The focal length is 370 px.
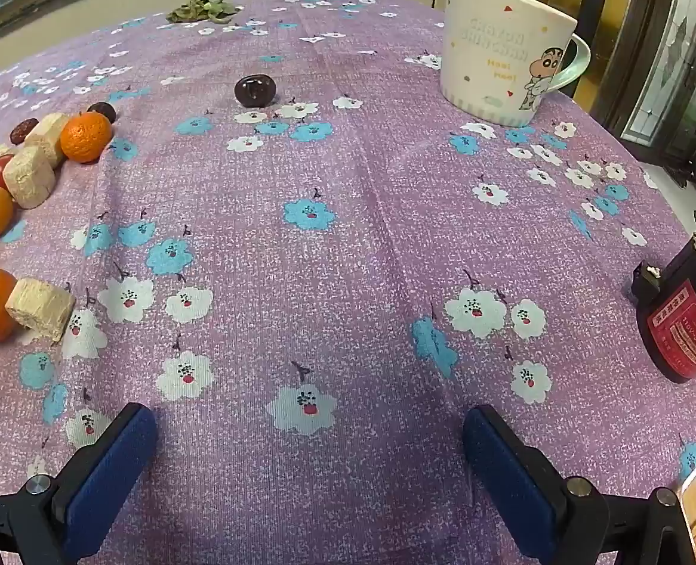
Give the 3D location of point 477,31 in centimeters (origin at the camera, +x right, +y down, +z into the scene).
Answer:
(9.1, -16.7, 19.2)

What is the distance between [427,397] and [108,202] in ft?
0.558

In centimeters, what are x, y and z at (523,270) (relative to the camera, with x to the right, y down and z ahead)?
(8.1, -0.6, 15.5)

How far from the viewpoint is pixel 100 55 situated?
1.098ft

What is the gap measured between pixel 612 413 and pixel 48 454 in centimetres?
21.3

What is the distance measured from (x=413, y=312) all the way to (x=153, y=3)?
1.330 m

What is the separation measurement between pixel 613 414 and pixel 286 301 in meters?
0.142

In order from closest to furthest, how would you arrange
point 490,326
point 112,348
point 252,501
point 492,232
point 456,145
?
1. point 252,501
2. point 112,348
3. point 490,326
4. point 492,232
5. point 456,145

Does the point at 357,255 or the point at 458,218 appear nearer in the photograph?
the point at 357,255

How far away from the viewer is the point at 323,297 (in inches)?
5.37

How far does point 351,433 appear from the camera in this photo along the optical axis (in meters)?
0.106

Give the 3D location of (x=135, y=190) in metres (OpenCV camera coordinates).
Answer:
(-0.111, -0.051, 0.166)

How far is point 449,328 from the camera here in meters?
0.133

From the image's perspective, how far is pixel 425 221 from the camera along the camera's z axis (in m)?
0.167

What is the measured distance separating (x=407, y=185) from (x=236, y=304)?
10.5 cm

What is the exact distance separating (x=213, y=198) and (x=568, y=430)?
0.183m

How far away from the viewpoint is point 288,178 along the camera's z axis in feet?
0.582

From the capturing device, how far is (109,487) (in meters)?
0.065

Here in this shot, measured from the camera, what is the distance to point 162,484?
0.088m

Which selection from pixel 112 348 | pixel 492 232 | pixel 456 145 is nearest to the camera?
pixel 112 348

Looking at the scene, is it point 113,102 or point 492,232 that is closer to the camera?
point 492,232

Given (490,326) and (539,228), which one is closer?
(490,326)

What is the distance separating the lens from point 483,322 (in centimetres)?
13.6
